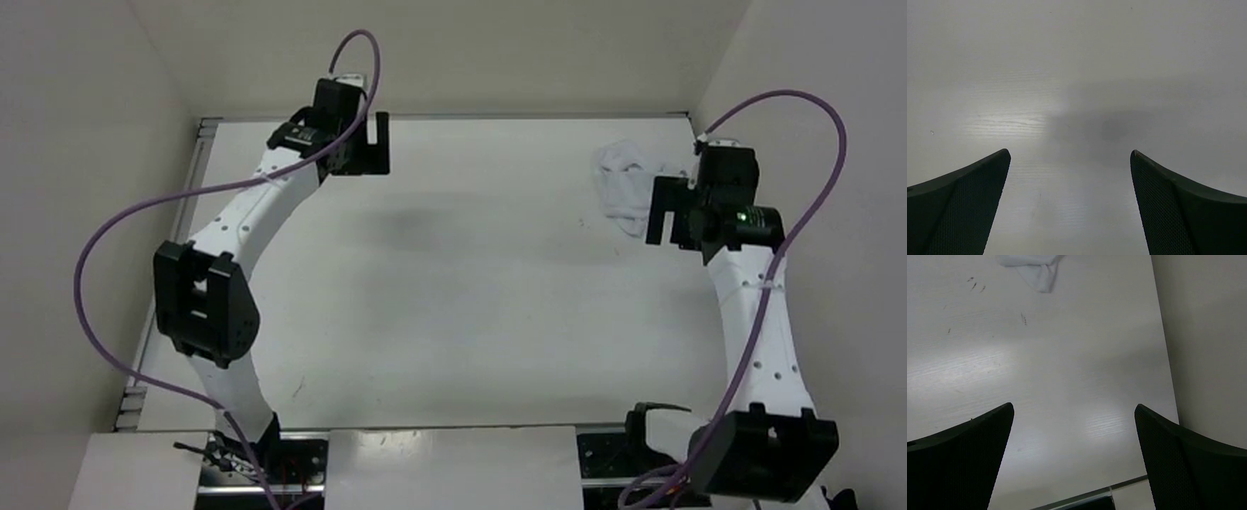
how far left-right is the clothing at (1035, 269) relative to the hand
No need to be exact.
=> 7 centimetres to the left
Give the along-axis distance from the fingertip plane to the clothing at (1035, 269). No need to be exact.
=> 26 centimetres
